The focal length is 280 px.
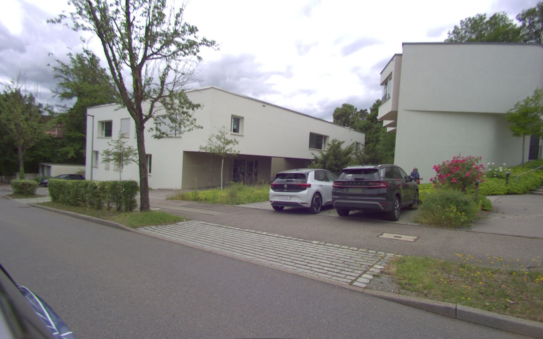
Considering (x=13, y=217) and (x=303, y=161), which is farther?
(x=303, y=161)

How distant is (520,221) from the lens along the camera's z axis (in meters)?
7.71

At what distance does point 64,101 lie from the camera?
131 ft

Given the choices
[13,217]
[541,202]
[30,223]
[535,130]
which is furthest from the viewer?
[535,130]

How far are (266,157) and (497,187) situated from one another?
1655 cm

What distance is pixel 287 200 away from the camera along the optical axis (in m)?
9.68

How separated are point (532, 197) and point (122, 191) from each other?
16728 mm

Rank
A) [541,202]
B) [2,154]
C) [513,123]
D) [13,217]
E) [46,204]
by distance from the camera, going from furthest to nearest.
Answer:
[2,154] → [513,123] → [46,204] → [541,202] → [13,217]

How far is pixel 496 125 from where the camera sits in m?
17.5

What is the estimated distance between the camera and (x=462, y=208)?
298 inches

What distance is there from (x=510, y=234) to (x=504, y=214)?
3031mm

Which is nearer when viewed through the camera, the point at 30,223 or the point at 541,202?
the point at 30,223

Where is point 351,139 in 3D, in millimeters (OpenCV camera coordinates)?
(12260, -4033, 40841)

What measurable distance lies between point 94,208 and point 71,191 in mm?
2404

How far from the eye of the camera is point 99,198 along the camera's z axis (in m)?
10.9

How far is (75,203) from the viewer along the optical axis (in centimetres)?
1225

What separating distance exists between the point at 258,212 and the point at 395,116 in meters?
14.3

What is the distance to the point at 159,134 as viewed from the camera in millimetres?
9042

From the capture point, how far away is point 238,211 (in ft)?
36.2

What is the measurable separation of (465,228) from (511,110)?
46.9 ft

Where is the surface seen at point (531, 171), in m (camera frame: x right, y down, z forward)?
(14.21, 0.15, 15.15)

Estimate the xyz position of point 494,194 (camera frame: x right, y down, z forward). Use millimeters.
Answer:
(10662, 1179, 13253)

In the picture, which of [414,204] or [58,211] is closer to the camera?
[414,204]
